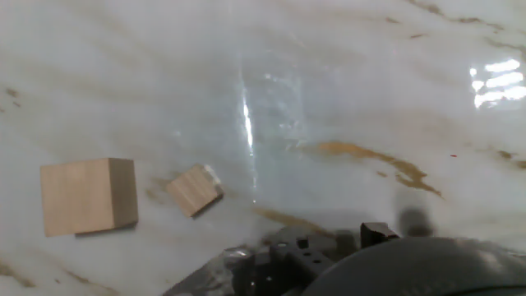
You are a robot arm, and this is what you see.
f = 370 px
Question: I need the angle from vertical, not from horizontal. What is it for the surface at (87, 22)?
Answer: 90 deg.

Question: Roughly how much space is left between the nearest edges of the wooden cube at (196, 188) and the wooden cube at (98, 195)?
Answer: 3 cm.

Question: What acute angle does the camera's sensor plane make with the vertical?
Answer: 87 deg.

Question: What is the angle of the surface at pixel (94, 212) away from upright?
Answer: 89 deg.

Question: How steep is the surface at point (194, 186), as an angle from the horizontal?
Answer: 3 deg.

